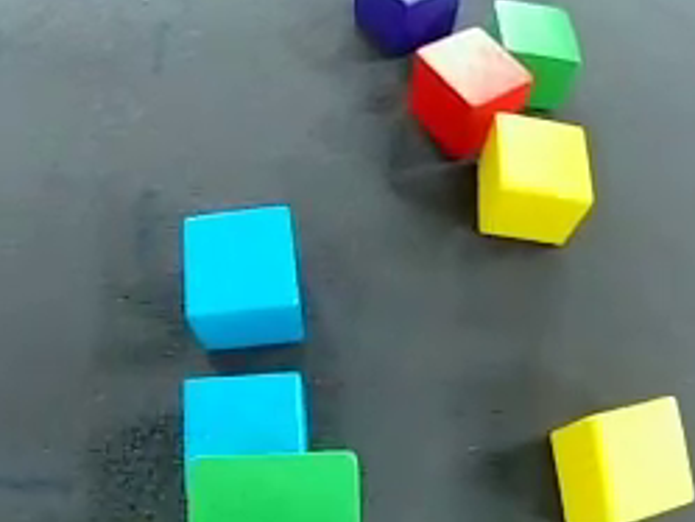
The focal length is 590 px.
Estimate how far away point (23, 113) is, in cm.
22.2
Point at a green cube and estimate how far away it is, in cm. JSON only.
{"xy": [274, 517], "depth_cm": 10.1}
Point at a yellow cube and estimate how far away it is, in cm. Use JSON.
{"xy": [621, 461], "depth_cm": 13.0}
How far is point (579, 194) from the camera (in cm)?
15.6
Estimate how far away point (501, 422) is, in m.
0.166
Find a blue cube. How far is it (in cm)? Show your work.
Location: (241, 288)
Edges: (185, 284), (296, 273)
Span in pixels = √((296 − 185)² + (284 − 273)²) = 112 px
Physical span ≈ 3.0 cm
Distance from the camera = focal length × physical span / span in pixels = 590 × 3.0 / 112 = 15.8 cm
